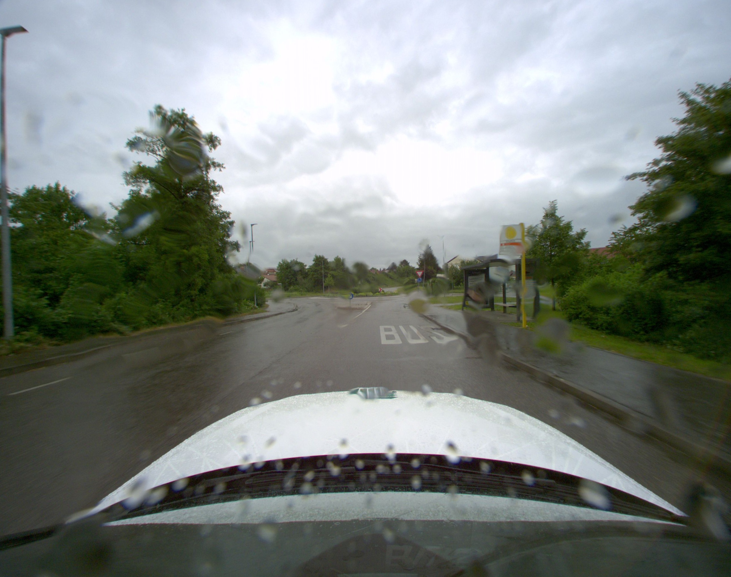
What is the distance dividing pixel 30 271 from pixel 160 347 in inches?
179

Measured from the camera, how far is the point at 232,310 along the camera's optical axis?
1813 centimetres

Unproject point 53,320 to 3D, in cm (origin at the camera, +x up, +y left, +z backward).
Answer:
(-95, 906, -781)

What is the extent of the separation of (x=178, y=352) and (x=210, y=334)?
12.7ft

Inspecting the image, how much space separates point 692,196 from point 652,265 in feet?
6.11

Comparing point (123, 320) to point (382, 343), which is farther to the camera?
point (123, 320)

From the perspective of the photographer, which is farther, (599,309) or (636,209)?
(599,309)

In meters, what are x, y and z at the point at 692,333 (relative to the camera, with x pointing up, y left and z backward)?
(-1.18, -8.23, -6.99)

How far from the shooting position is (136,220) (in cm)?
1409

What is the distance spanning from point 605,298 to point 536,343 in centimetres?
562

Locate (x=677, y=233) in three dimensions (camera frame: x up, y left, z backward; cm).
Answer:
(123, -716, -638)

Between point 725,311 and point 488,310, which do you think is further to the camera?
point 488,310

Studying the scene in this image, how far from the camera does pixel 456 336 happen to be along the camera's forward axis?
9105mm

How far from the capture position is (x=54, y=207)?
8.92 m

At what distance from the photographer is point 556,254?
1797cm

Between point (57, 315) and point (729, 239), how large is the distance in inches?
652

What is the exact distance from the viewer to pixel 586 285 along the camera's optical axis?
11.2 metres

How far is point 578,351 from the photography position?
18.3ft

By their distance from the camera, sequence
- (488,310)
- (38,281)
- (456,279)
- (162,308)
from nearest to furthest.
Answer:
(38,281) < (162,308) < (488,310) < (456,279)

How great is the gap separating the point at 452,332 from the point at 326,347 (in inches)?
181

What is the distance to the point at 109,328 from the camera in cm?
965

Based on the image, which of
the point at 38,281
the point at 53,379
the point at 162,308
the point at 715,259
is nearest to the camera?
the point at 53,379

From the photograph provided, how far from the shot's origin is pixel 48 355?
270 inches
